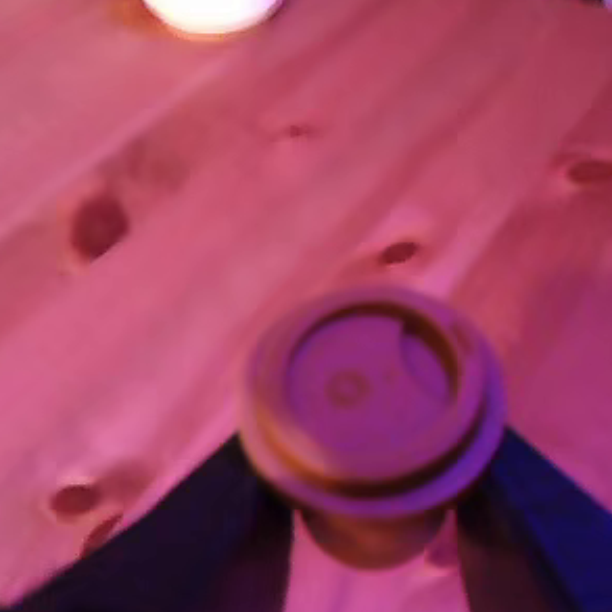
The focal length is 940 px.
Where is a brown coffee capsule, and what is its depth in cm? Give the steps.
Location: (372, 418)
Endpoints: (297, 504), (446, 308)
Span in the image = √((446 - 297)² + (504 - 308)²) = 246 px
True span ≈ 2.7 cm
Distance = focal length · true span / span in the image = 940 · 2.7 / 246 = 10.3 cm
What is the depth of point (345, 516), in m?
0.094
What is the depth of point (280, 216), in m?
0.428
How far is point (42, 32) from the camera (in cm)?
55.3
